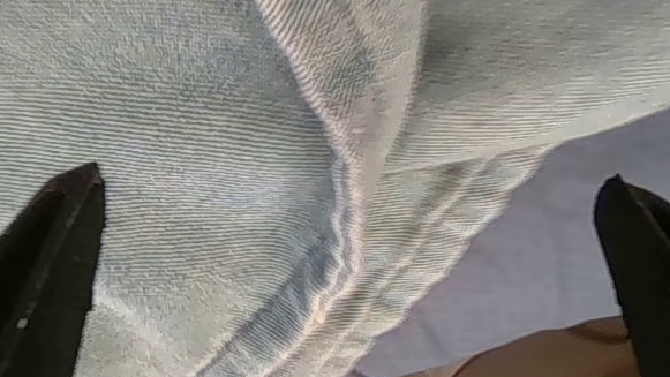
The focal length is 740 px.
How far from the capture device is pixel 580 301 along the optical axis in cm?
29.1

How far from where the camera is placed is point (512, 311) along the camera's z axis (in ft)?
0.945

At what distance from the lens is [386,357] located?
29.6cm

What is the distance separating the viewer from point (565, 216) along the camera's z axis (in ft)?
0.853

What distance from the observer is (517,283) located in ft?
0.912
